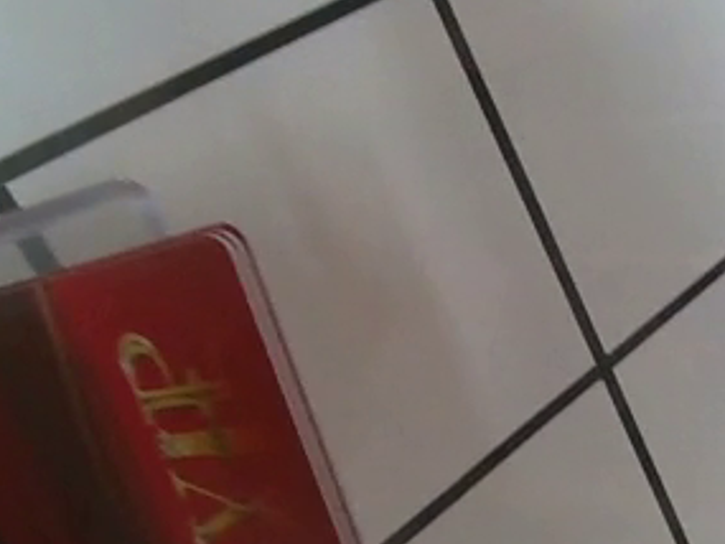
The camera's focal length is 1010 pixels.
Q1. How far away from the viewer does the red card located at x=156, y=522 sit?
[A] 514 mm
[B] 129 mm
[C] 64 mm
[D] 257 mm
A1. B

Q2. Is point x=283, y=425 in front of point x=713, y=273, as seen from the camera?
[A] Yes
[B] No
A2. A

Q3. What's the camera's distance to point x=72, y=524?
[A] 134 mm
[B] 279 mm
A3. A

